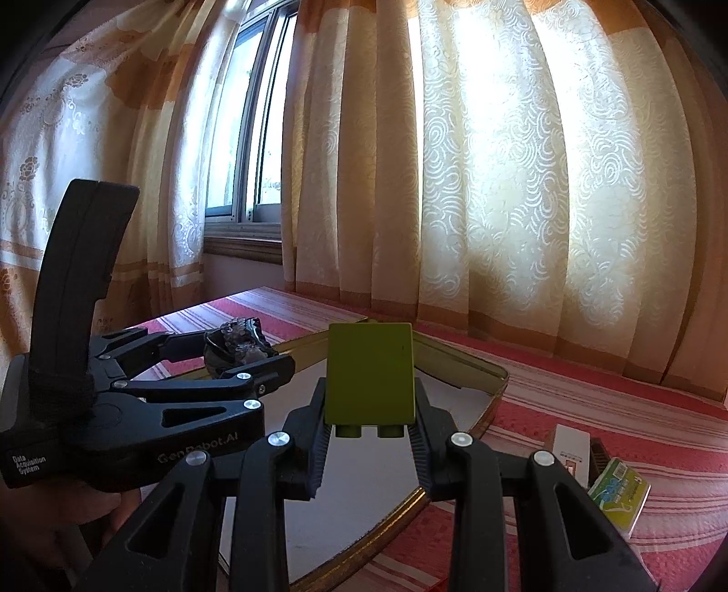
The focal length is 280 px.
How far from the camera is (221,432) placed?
8.7 centimetres

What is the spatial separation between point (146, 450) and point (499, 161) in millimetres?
507

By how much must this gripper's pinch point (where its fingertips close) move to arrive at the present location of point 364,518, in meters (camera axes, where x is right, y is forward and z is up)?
(-0.003, 0.018, -0.097)

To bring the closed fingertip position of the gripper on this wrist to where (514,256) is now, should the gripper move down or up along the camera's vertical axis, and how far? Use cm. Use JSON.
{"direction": "up", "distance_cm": 12.6}

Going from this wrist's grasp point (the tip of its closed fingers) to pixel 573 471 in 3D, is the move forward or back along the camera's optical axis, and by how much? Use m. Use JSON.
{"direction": "forward", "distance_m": 0.021}

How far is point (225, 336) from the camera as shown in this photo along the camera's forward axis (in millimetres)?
179

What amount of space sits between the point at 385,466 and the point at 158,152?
1.188m

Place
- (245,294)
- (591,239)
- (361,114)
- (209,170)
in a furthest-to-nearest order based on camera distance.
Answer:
(209,170), (245,294), (361,114), (591,239)

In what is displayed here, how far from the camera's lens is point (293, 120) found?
0.492m

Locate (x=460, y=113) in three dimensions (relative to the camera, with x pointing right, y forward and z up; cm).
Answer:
(15.4, 35.6, 33.2)

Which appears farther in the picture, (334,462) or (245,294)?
(245,294)

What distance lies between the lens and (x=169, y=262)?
2.395ft

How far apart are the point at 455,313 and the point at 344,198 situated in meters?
0.285

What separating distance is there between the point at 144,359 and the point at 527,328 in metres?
0.484

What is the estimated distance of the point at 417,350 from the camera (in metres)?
0.335

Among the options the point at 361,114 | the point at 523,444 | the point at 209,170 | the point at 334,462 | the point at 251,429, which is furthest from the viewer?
the point at 209,170

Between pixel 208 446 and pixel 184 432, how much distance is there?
1.2cm

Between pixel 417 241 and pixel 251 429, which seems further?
pixel 417 241

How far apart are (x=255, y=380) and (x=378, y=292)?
0.397m

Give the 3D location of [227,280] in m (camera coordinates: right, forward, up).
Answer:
(-0.451, 0.817, 0.109)

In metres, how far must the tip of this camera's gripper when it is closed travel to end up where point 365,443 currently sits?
0.114

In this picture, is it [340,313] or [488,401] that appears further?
[340,313]

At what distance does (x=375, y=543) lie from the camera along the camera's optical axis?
0.106 metres

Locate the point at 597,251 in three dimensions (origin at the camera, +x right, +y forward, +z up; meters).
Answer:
(0.354, 0.313, 0.097)

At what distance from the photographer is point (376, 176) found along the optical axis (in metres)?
0.437

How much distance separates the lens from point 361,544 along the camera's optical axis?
9.6cm

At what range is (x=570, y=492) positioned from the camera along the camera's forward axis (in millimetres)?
47
